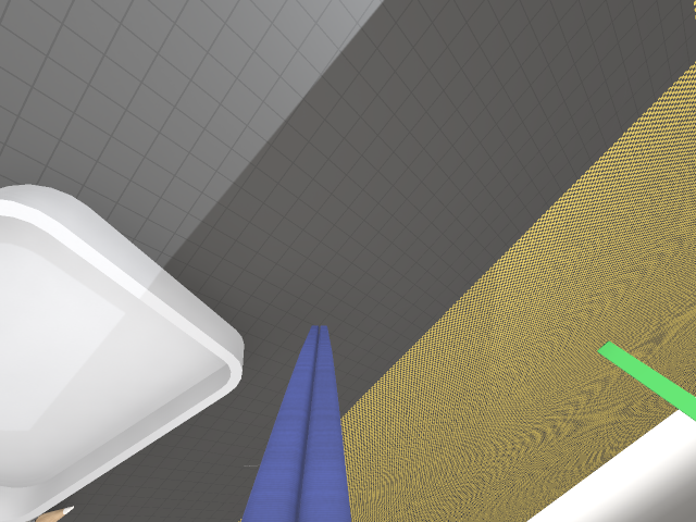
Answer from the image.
How far into the scene is point (302, 102), counting from the camera? Answer in a sentence.
=> Relative to the camera, point (302, 102) sits at a depth of 106 mm.
How far off is the tray at pixel (91, 350) from whoever took this picture? Answer in a sentence.
=> From the viewpoint of this photo, the tray at pixel (91, 350) is 125 mm away.
I want the one farther from the camera, point (532, 107) or point (686, 112). Answer in a sentence.
=> Looking at point (532, 107) and point (686, 112), the one further back is point (686, 112).
Out of point (557, 107) and point (297, 35), which is closer in? Answer in a sentence.
=> Of point (557, 107) and point (297, 35), the lower depth value goes to point (297, 35).
Out of point (241, 256) and point (283, 10), which one is the farther away? Answer in a sentence.
=> In this photo, of point (241, 256) and point (283, 10), the more distant one is point (241, 256).
The tray at pixel (91, 350) to point (686, 112), how far? Answer in a sentence.
=> The tray at pixel (91, 350) and point (686, 112) sit about 1771 mm from each other.
Please compute the straight-line distance between point (302, 102) and point (557, 107). Answer in a sentence.
=> The direct distance between point (302, 102) and point (557, 107) works out to 125 mm.
